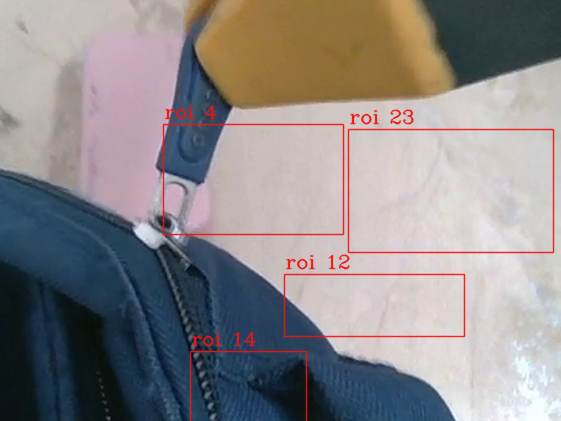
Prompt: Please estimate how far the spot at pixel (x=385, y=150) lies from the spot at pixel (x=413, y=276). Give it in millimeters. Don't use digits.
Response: Ninety-three millimetres

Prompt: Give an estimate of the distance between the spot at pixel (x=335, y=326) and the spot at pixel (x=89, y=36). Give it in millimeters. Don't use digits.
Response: Two hundred seventy millimetres

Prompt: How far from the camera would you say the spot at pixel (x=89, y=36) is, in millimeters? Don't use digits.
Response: Four hundred twenty-six millimetres

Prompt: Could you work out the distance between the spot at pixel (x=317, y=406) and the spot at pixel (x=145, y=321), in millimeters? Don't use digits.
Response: Thirty-four millimetres

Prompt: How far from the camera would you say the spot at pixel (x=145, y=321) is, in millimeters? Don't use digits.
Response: Eighty-seven millimetres

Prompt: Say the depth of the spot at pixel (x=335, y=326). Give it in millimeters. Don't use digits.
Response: Three hundred eleven millimetres

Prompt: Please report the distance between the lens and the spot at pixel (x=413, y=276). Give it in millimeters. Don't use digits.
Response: Three hundred thirty-seven millimetres

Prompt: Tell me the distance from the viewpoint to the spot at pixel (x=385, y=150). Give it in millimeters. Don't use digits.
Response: Three hundred ninety-four millimetres

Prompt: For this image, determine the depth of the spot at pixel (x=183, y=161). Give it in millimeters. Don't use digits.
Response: One hundred eighteen millimetres

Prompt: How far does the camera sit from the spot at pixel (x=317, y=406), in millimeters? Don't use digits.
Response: One hundred one millimetres

